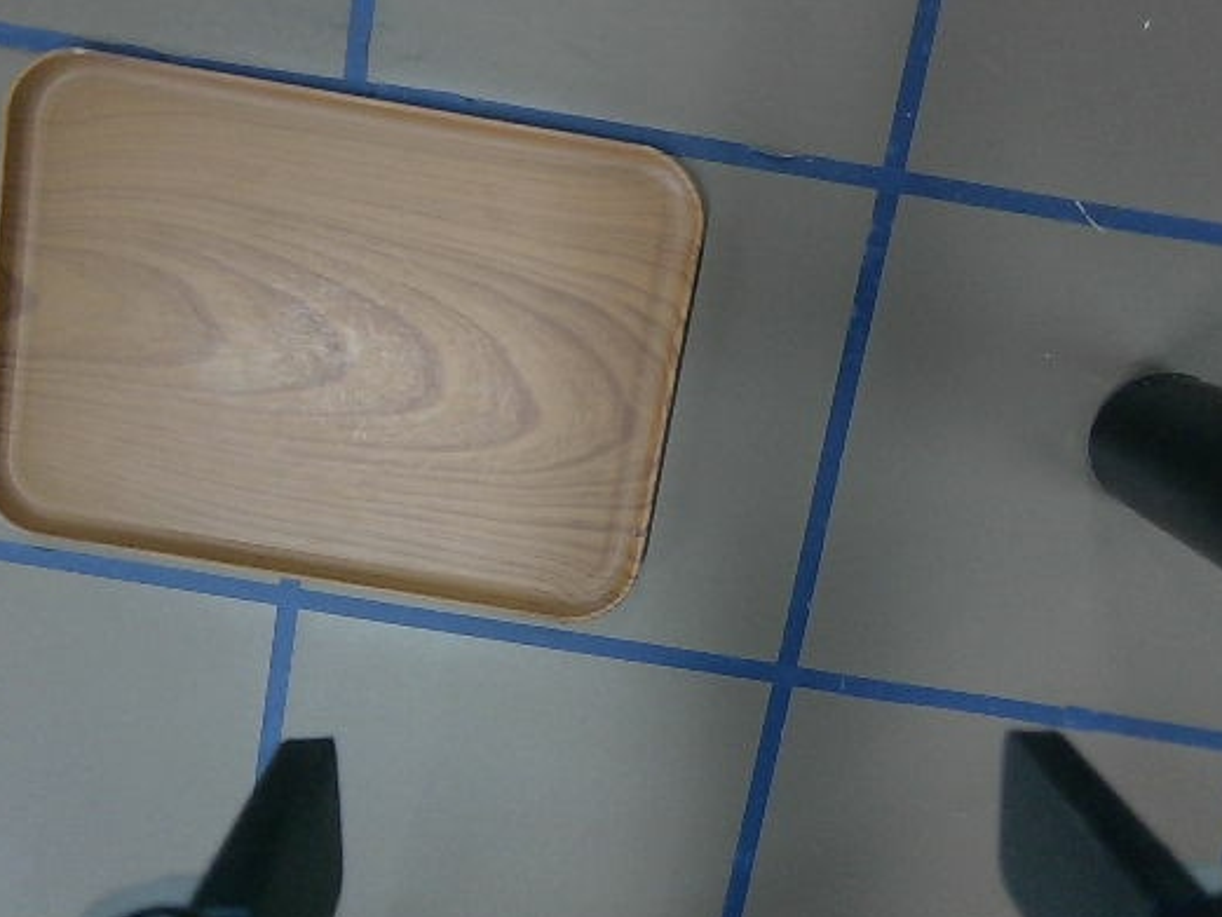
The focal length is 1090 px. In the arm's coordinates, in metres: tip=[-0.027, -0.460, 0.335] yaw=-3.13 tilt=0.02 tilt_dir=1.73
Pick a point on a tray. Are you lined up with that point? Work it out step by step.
Tray: at (324, 334)
Spot straight below the gripper: (609, 399)
Error right in the image ≈ -0.130 m
Error up in the image ≈ 0.034 m
Image right, in the arm's axes = (cos(yaw), sin(yaw)) = (cos(-3.13), sin(-3.13)) = (-1.000, -0.012)
Image up, in the arm's axes = (-sin(yaw), cos(yaw)) = (0.012, -1.000)
Move = error right × image right + error up × image up = -0.130 × (-1.000, -0.012) + 0.034 × (0.012, -1.000) = (0.130, -0.032) m
Target = tip + move = (-0.027, -0.460) + (0.130, -0.032) = (0.103, -0.492) m
Length of the move = √(0.130² + (-0.032)²) = 0.134 m
Lined up (within 0.02 m)? 0.134 ≥ 0.02, so no
